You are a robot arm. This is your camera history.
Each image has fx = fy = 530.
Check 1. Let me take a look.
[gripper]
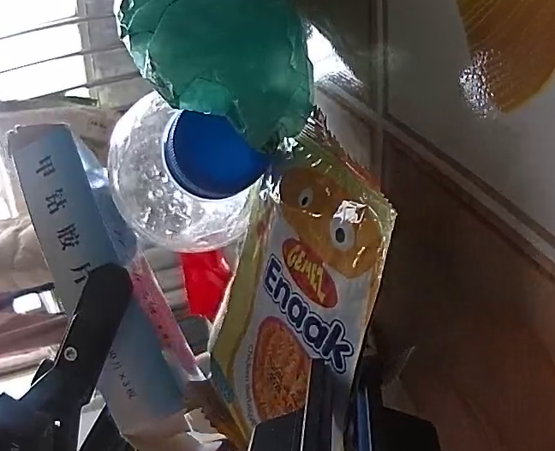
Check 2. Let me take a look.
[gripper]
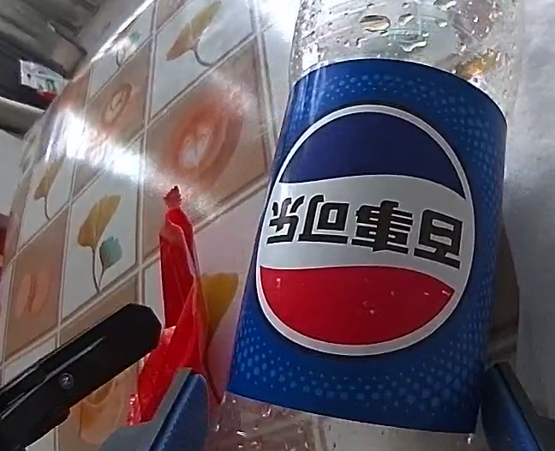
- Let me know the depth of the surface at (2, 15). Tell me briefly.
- Approximately 2261 millimetres.
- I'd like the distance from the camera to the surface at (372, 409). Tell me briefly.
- Approximately 105 millimetres.
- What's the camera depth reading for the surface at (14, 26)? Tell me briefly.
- Roughly 2322 millimetres from the viewpoint.
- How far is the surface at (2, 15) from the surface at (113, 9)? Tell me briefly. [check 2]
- Close to 693 millimetres.
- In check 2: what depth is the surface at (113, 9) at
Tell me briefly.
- 2123 millimetres from the camera.
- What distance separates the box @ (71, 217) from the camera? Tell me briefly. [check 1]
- Looks like 208 millimetres.
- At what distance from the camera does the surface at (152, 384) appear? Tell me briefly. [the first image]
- About 216 millimetres from the camera.
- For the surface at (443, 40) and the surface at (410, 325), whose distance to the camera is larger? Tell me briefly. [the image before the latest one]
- Farther: the surface at (410, 325)
